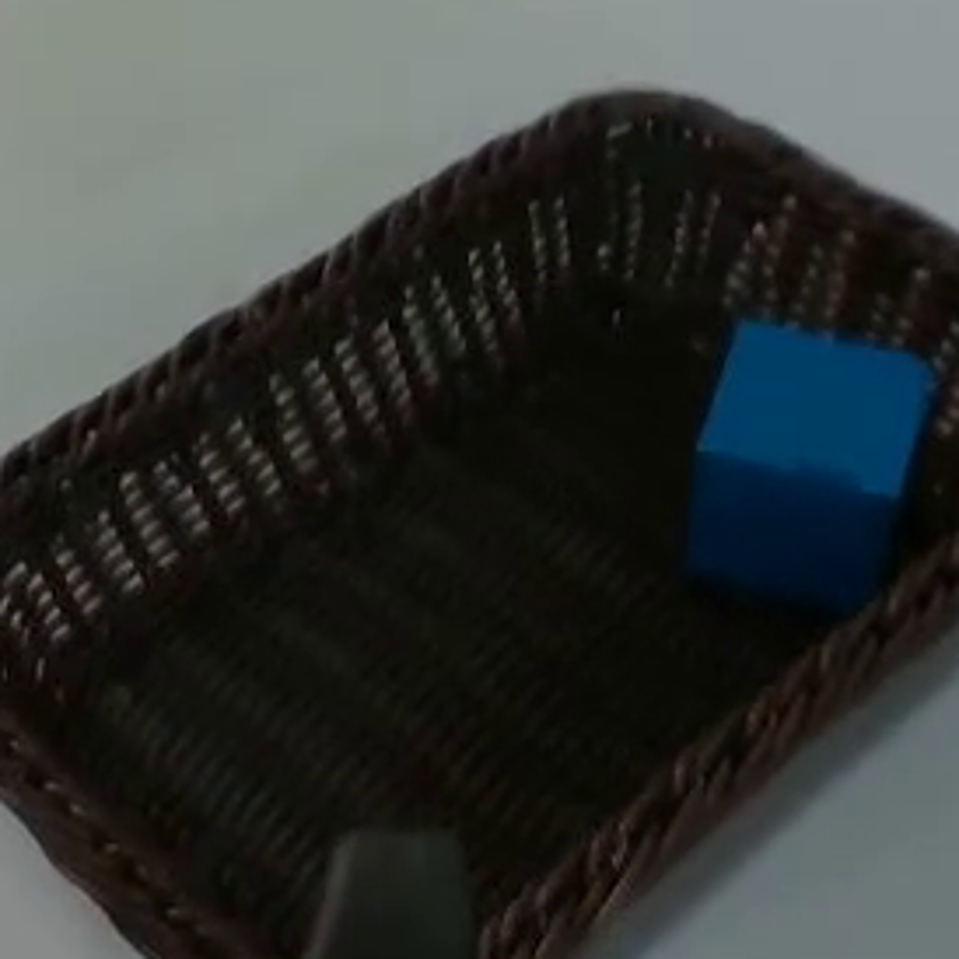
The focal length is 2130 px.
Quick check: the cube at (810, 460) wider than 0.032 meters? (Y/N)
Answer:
Y.
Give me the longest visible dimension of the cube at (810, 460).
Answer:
It measures roughly 0.07 meters.
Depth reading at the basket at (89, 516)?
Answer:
The depth is 0.56 meters.
